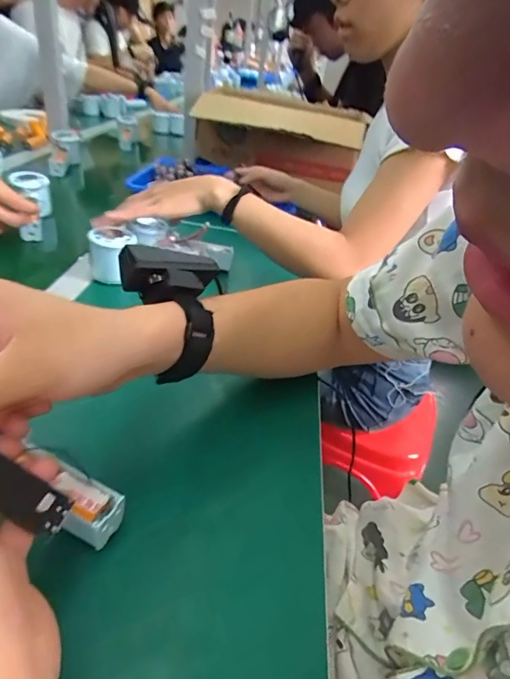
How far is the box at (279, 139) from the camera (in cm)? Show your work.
Opposite edges: (190, 113), (360, 151)
Real size ≈ 42.1 cm
Size in pixels = sqrt((360 - 190)^2 + (151 - 113)^2) = 174 px
Focal length ≈ 420 px
Distance from the camera = focal length * real size / size in pixels = 420 * 42.1 / 174 = 101.6 cm
